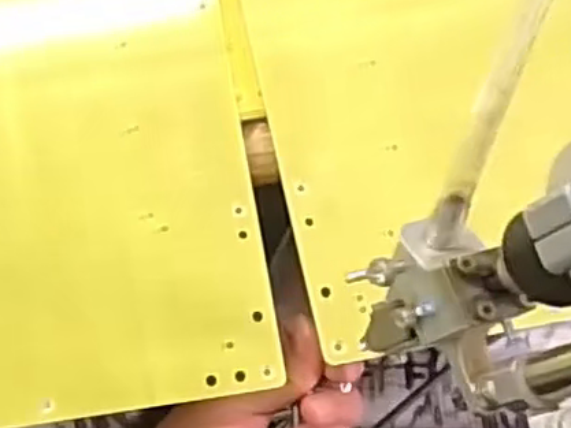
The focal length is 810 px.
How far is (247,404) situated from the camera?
34.9 cm

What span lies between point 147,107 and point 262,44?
5.8 centimetres

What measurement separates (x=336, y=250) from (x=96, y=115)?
0.118 meters

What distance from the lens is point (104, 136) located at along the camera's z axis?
0.346m

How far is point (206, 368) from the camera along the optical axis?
1.089 feet

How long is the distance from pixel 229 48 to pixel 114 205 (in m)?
0.087

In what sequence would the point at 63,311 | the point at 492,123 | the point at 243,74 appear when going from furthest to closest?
1. the point at 243,74
2. the point at 63,311
3. the point at 492,123

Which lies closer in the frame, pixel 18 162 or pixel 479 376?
pixel 479 376

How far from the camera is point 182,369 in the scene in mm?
330

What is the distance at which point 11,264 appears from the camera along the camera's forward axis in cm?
32.6

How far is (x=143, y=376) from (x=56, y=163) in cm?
9.8

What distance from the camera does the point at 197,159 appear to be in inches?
13.82

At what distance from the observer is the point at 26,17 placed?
1.154ft

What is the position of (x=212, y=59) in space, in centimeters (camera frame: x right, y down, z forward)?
(-3.4, -6.7, 36.2)

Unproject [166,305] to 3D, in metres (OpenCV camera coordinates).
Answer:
(-0.051, 0.038, 0.337)

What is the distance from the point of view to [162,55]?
14.11 inches

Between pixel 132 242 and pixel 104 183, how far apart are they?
0.092ft

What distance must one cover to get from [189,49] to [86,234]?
94 millimetres

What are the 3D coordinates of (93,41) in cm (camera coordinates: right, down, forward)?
(-8.5, -7.6, 35.4)

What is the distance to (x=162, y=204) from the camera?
13.54 inches

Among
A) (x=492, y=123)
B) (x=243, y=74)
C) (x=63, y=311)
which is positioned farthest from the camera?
(x=243, y=74)
